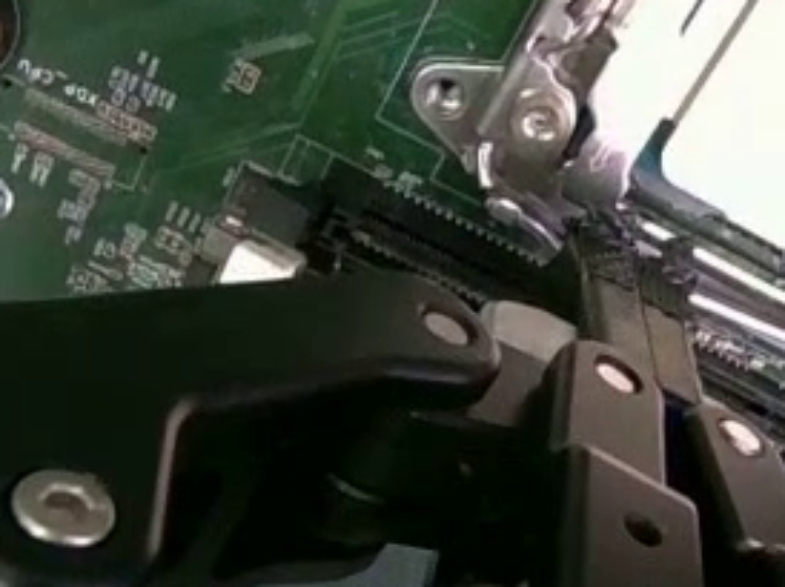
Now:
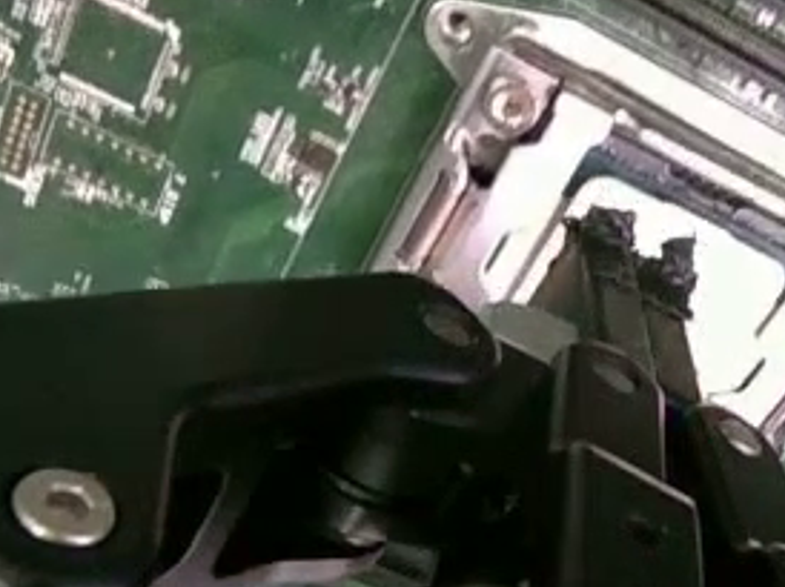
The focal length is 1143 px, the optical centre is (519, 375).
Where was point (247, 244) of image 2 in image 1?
[366, 10]
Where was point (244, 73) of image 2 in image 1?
out of view
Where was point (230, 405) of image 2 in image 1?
on the gripper
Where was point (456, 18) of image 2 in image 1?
out of view
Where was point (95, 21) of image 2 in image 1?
out of view
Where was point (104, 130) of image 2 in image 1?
out of view
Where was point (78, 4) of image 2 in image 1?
out of view
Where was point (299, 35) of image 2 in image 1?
out of view
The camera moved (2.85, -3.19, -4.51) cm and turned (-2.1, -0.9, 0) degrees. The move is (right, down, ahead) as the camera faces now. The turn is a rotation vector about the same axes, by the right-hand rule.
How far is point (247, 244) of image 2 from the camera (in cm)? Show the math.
Match in image 1: (366, 10)
Lens distortion: small
With the camera's turn undone = (366, 10) rotated by (2.1, 0.9, 0) degrees = (382, -36)
Disparity in y = -36 - 244 = -280 px
Pixels from centre = -36 - 375 = -411 px
Depth = (focal length · move down - pixels from centre · move ahead) / disparity = (1143 · (-3.19) - (-411) · (-4.51)) / (-280) = (-3646.17 - 1853.61) / (-280) = -5499.78 / (-280) = 19.6 cm
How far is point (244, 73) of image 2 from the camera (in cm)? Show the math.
Match in image 1: out of view, so can't triangulate
Estimated depth ≈ 17.8 cm
